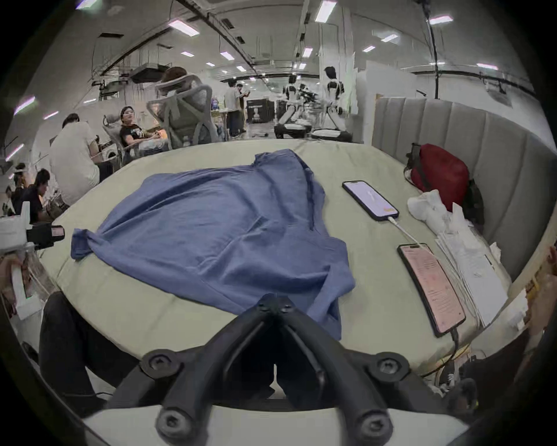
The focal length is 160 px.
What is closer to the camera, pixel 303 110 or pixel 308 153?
pixel 308 153

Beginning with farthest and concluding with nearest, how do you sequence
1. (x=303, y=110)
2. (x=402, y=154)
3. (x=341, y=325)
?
(x=303, y=110), (x=402, y=154), (x=341, y=325)

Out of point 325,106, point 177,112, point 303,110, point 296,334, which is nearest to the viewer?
point 296,334

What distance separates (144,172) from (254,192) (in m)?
0.73

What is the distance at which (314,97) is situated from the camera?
2156 mm

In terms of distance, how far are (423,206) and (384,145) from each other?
2.282 feet

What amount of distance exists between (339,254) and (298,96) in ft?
12.31

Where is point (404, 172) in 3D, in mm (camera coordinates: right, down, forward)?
(464, -188, 475)

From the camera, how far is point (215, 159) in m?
0.65

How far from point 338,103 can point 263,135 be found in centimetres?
224.9

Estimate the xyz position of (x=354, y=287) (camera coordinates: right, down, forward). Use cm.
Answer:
(9.9, 8.3, 19.0)

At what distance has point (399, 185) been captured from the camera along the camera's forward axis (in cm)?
42.8

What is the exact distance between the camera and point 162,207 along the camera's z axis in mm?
334

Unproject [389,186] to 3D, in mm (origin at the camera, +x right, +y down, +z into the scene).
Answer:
(337, -112, 422)

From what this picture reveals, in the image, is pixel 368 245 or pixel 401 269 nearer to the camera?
pixel 401 269

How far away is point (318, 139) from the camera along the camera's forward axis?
2.53 metres

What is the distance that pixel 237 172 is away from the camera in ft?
1.60

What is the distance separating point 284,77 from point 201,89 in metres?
7.02

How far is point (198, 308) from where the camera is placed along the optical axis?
0.548 feet

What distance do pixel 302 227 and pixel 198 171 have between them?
44.2 cm

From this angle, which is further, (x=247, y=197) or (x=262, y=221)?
(x=247, y=197)

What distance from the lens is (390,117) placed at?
0.65m

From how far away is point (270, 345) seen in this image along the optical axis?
0.08 m
